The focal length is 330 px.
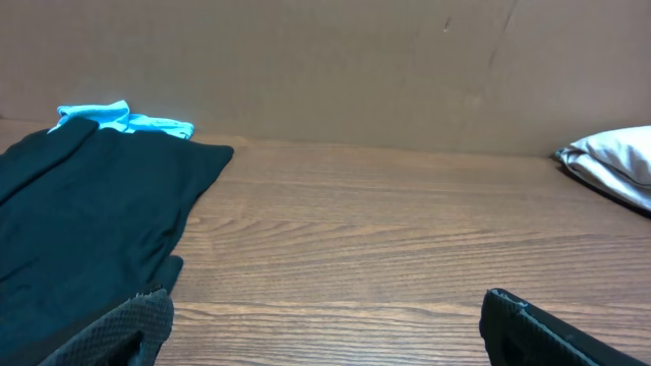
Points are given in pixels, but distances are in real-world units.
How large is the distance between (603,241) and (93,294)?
590 mm

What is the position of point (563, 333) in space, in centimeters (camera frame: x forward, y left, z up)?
(6.6, -4.8, -3.1)

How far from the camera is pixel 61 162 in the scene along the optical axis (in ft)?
1.41

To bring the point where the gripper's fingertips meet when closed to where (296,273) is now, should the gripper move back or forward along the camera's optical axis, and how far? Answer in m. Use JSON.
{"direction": "forward", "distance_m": 0.235}

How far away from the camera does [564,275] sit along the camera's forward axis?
37.4 cm

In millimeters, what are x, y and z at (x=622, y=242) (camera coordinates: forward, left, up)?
(445, -402, -80)

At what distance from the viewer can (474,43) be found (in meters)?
0.54

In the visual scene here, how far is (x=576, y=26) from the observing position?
54.1cm

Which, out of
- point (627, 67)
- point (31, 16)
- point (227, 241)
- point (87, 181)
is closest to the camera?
point (227, 241)

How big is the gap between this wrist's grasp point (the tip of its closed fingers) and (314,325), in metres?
0.21

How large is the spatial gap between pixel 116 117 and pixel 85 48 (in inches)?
4.25

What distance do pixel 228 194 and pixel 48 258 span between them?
195 millimetres

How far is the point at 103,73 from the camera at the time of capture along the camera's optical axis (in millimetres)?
523

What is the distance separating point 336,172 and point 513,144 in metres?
0.39

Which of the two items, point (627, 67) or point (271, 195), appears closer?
point (271, 195)

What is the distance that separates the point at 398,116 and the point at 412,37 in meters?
0.14

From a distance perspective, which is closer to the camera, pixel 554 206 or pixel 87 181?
pixel 87 181

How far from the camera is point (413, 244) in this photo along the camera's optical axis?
0.39 metres

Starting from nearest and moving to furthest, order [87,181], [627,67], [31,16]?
[87,181] → [31,16] → [627,67]

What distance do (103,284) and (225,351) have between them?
0.391 feet

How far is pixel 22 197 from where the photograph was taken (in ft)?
1.16

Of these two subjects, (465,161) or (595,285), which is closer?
(595,285)

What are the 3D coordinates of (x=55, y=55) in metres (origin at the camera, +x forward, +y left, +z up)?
(0.502, 0.417, 0.197)

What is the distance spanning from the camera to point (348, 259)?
0.36m

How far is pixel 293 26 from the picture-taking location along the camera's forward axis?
505mm

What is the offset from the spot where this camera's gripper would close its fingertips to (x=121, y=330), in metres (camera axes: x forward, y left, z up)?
(-0.022, 0.045, 0.001)

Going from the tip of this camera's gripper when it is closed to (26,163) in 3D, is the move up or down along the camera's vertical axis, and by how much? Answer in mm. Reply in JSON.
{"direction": "up", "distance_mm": 60}
